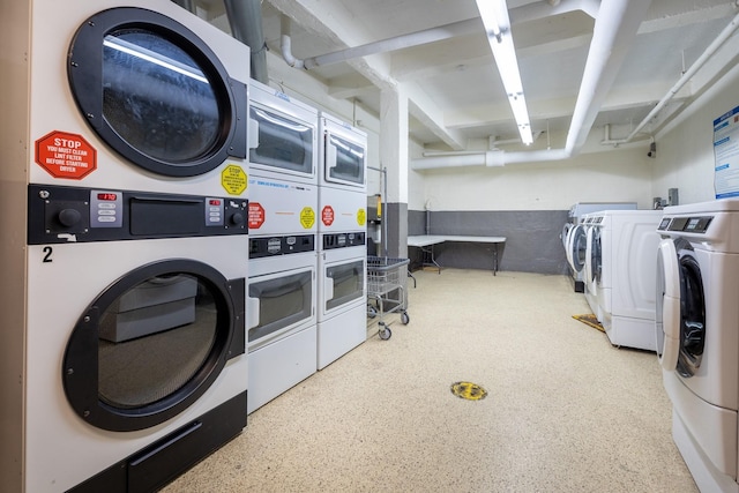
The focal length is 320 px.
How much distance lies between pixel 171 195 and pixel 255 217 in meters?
0.58

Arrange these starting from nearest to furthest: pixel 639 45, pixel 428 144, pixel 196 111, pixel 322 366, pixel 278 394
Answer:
pixel 196 111, pixel 278 394, pixel 322 366, pixel 639 45, pixel 428 144

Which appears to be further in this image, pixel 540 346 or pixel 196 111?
pixel 540 346

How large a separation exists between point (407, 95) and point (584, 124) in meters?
2.22

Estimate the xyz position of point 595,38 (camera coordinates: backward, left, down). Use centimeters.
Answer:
(-228, -160, -147)

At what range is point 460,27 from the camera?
240 centimetres

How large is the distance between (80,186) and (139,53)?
0.55 metres

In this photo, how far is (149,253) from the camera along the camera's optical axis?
117 cm

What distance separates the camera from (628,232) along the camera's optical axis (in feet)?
8.56

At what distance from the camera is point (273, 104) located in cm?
188

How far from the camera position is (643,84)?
4285 millimetres

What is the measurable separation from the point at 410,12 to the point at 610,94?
137 inches

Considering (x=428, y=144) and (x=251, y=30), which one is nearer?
(x=251, y=30)

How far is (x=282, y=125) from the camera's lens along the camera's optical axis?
1.99 m

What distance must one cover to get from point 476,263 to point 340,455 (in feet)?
20.6

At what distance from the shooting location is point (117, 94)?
3.65 ft

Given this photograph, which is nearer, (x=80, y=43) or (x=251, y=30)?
(x=80, y=43)

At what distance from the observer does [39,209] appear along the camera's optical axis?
0.92 meters

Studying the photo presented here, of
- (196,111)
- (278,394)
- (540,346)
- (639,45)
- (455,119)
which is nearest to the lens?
(196,111)

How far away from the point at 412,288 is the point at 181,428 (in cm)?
420

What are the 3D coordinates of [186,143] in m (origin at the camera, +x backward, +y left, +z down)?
(-1.34, 0.76, -0.43)

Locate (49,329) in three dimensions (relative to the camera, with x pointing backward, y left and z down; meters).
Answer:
(-0.95, 0.95, 0.25)

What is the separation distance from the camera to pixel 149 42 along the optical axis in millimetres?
1203
